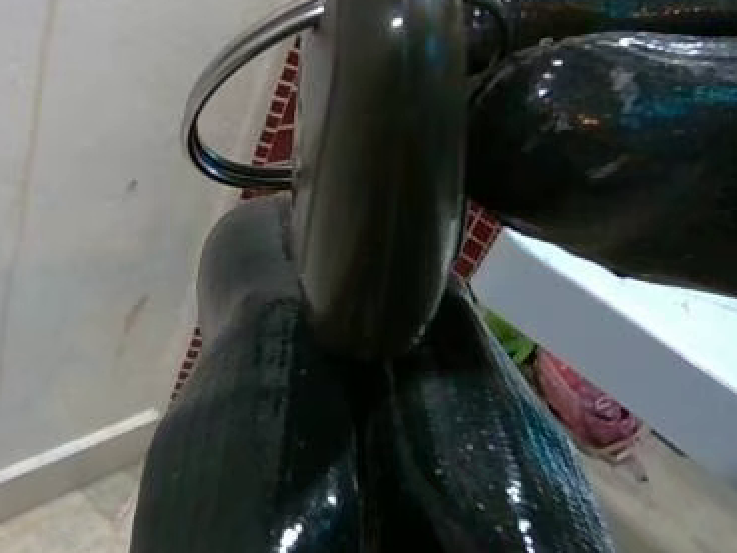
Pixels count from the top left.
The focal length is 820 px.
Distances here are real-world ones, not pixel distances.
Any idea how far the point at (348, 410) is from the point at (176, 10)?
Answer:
30.7 in
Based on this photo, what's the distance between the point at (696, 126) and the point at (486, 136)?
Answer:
0.7 in
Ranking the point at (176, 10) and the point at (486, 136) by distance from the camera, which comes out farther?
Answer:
the point at (176, 10)
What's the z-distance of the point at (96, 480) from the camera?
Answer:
43.9 in
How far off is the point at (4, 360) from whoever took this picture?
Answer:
34.0 in
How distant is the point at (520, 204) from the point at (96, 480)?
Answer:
45.3 in
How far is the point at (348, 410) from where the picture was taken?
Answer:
2.6 in
